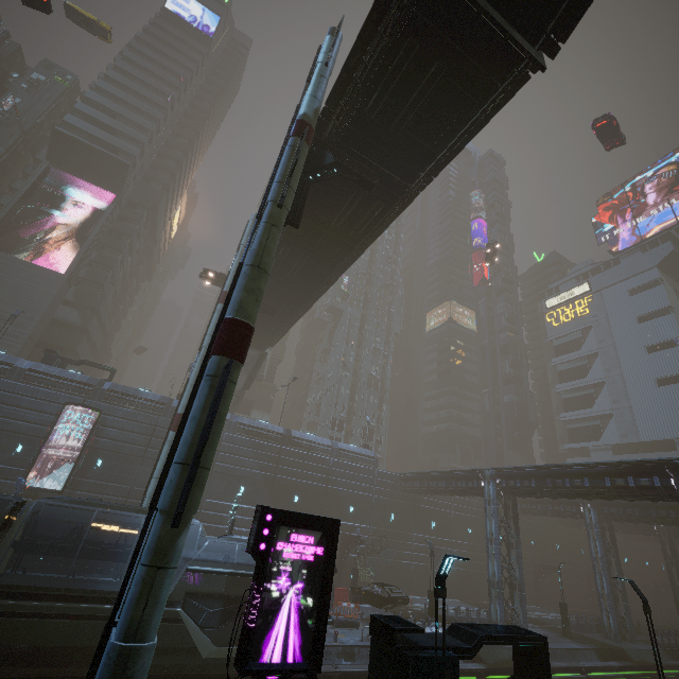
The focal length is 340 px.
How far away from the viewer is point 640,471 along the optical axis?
21344 millimetres

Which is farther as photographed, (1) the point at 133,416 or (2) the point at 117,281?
(2) the point at 117,281

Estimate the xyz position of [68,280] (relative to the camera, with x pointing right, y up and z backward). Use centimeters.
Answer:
(-3396, 738, -4253)

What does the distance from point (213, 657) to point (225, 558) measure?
3607 millimetres

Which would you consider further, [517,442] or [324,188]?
[517,442]

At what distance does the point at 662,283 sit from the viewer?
2383 inches

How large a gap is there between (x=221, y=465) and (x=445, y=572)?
27572mm

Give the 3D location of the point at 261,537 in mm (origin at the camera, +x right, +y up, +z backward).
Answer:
(-1895, -4808, -8250)

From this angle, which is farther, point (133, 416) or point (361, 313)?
point (361, 313)

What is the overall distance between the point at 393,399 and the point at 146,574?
2941 inches

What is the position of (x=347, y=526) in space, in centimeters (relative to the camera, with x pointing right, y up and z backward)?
(85, -1989, -3606)

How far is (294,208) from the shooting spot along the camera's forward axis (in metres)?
12.6

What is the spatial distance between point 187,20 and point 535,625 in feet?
334

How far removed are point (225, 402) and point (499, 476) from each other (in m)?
29.4

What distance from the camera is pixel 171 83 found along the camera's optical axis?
5628cm

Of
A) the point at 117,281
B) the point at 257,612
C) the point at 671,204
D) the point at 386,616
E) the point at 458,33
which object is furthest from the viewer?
the point at 671,204

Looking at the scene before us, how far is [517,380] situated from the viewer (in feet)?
246

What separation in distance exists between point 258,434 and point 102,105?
52.3 m

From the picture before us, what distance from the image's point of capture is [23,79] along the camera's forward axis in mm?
49188

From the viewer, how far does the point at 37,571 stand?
23.1 m

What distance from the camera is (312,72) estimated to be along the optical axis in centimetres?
1608

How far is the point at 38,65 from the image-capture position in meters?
51.0

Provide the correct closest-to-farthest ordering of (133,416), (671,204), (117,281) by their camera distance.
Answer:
(133,416), (117,281), (671,204)
